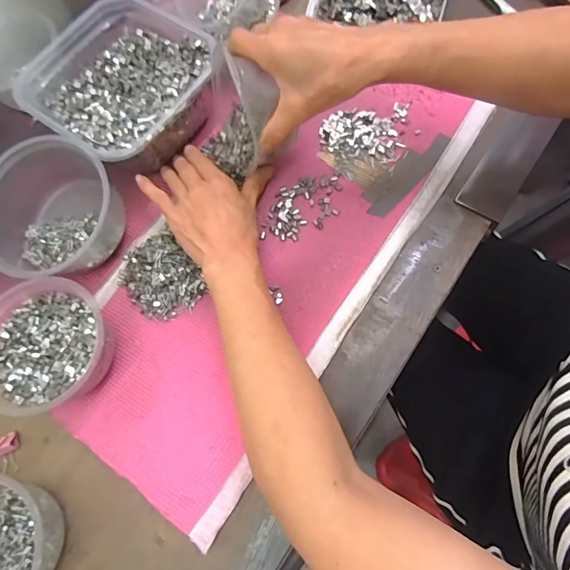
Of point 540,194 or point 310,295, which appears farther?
point 540,194

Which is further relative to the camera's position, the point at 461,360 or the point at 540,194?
the point at 540,194

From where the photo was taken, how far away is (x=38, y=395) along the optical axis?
348mm

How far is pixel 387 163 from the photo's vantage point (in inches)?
17.25

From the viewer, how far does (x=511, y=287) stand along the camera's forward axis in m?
0.557

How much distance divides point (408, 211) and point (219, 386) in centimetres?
25.6

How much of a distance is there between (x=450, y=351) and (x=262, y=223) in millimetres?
353

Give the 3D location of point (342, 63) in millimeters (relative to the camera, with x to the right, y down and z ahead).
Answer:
(43, -165, 308)

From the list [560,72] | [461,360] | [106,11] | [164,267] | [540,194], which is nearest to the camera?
[560,72]

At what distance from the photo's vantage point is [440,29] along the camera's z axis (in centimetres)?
29.8

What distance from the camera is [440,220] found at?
424 millimetres

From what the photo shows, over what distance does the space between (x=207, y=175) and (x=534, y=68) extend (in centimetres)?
28.9

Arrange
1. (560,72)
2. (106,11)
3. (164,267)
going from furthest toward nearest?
(106,11) > (164,267) > (560,72)

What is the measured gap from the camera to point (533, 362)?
537 mm

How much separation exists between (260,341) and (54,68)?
391 mm

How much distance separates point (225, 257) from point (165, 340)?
0.355ft

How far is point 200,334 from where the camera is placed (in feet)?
1.339

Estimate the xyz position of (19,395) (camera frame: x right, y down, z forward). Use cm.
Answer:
(-22.1, 9.2, 35.3)

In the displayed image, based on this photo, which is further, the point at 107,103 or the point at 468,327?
the point at 468,327

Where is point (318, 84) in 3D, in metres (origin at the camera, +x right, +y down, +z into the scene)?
(0.026, -0.156, 0.320)

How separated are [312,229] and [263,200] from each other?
65 millimetres

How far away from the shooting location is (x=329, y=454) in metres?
0.268

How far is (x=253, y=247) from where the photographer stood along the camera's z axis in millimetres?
384
